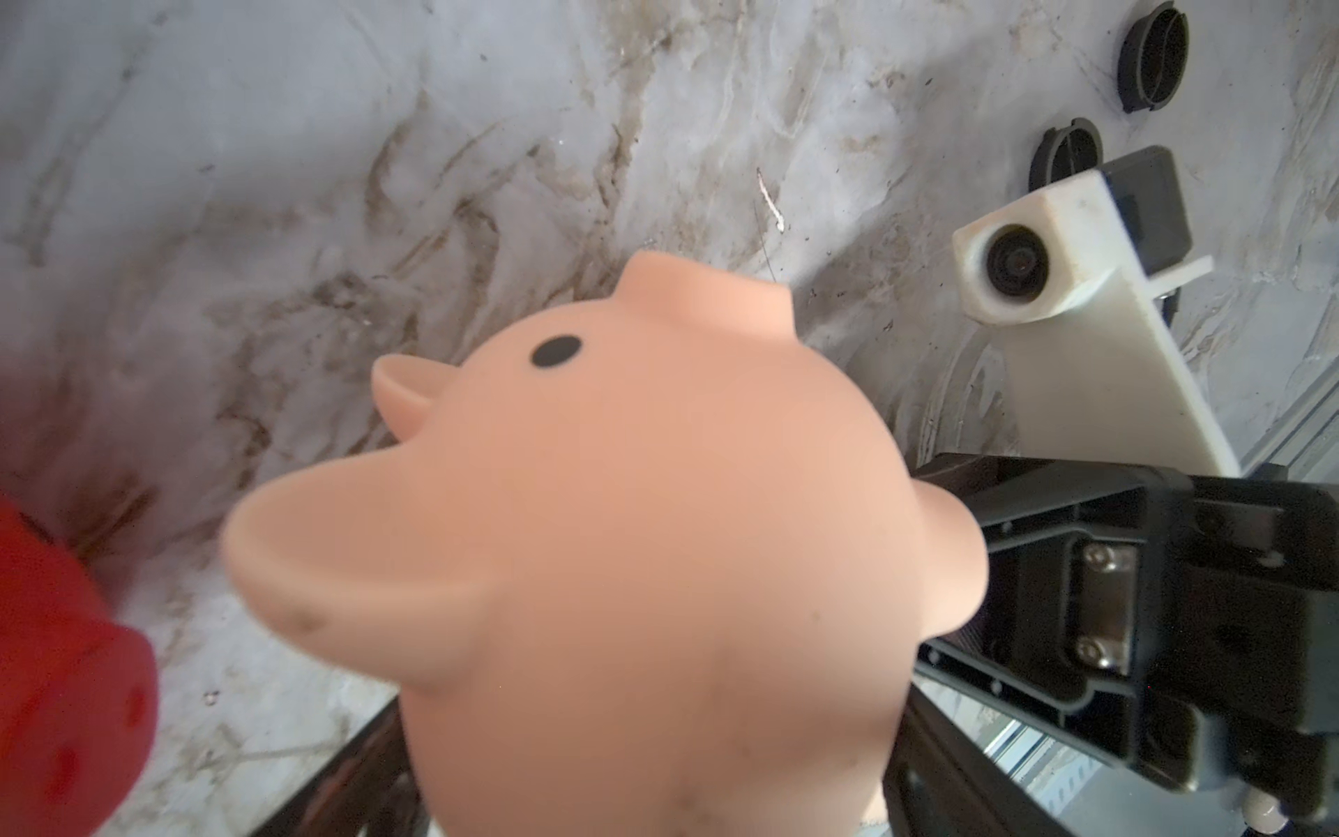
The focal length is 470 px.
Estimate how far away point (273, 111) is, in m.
0.10
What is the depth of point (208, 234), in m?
0.10
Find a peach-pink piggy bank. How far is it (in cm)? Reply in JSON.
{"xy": [621, 475], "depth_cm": 5.8}
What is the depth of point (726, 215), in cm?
14.6
